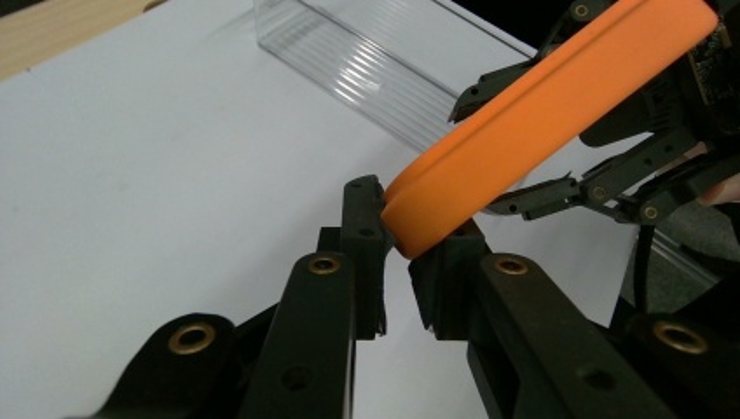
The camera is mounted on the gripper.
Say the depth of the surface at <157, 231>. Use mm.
263 mm.

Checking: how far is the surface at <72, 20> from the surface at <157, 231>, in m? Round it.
0.27 m.

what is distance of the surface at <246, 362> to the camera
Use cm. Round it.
7 cm.

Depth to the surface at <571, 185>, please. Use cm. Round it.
16 cm.

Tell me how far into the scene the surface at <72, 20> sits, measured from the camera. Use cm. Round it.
37 cm.

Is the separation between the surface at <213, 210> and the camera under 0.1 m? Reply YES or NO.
NO.

